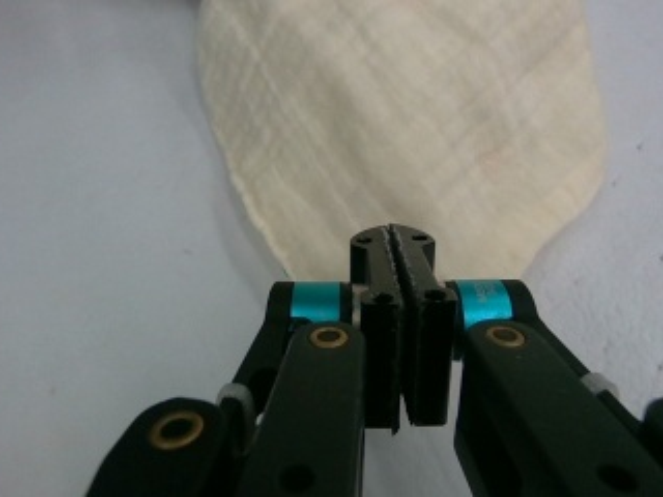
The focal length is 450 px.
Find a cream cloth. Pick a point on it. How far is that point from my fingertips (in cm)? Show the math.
Where the fingertips would meet: pixel (376, 274), depth: about 11.2 cm
Cream cloth: pixel (479, 137), depth: about 14.6 cm
Ahead = object depth - fingertip depth = 14.6 - 11.2 = 3.4 cm
Right of the fingertips: about 3.6 cm
Down from the fingertips: about -4.2 cm
Straight-line distance = sqrt(ahead^2 + right^2 + down^2) = sqrt(3.4^2 + 3.6^2 + (-4.2)^2) = 6.5 cm
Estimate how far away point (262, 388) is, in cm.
6.7
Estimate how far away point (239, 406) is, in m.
0.059
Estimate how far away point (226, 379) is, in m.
0.119
